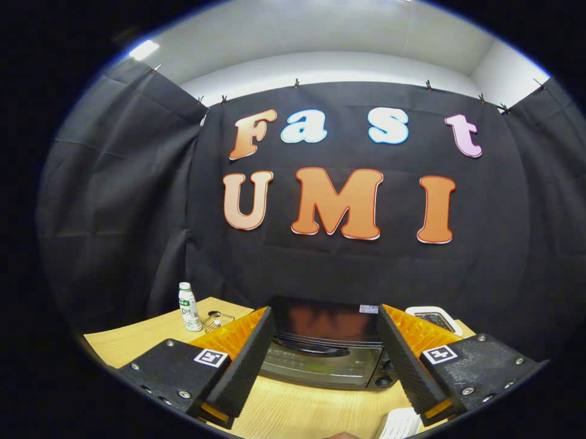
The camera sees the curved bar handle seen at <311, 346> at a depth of two hundred forty millimetres.
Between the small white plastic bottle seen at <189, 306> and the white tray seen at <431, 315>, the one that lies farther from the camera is the small white plastic bottle.
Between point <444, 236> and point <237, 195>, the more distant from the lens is point <237, 195>.
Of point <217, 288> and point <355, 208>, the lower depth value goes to point <355, 208>.
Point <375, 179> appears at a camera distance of six hundred seventy-eight millimetres.
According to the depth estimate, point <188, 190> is one thousand sixteen millimetres from the camera.
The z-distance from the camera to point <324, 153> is seven hundred seventy-three millimetres.
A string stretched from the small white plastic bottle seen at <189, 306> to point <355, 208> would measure six hundred fifty-three millimetres.
